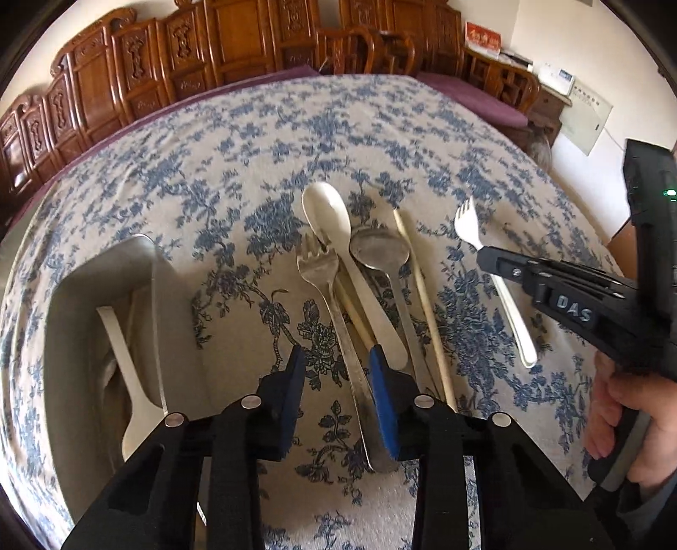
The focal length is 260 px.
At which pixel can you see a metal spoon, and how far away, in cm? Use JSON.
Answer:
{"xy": [381, 254], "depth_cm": 18.5}

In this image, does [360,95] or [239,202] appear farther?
[360,95]

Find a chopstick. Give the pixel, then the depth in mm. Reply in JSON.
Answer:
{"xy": [419, 287], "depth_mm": 178}

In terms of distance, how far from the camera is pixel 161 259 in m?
0.136

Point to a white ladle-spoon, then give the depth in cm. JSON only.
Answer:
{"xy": [122, 351], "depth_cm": 12.5}

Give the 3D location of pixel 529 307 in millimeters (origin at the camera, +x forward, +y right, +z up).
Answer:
(175, 161, -16)

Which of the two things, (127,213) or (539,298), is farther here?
(127,213)

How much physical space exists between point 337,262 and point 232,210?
116mm

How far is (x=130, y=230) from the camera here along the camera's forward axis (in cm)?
20.7

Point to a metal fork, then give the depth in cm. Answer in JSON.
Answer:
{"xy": [326, 287], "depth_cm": 17.6}

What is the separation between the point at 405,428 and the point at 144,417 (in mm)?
147

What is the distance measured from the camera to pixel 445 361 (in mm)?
152

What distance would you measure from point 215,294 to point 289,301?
0.184 feet

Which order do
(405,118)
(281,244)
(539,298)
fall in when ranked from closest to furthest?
(539,298) → (281,244) → (405,118)

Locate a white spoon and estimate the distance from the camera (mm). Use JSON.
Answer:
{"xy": [334, 220], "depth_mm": 198}

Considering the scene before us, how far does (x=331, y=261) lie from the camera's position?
181 mm

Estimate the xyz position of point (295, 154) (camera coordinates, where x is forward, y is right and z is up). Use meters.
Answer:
(0.262, -0.047, 0.150)

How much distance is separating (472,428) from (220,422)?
0.259 feet

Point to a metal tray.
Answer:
(84, 287)

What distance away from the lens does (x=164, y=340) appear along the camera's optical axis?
0.109 metres

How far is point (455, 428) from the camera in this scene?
2.45 inches

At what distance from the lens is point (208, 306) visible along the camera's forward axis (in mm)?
170

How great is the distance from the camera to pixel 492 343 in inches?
6.30
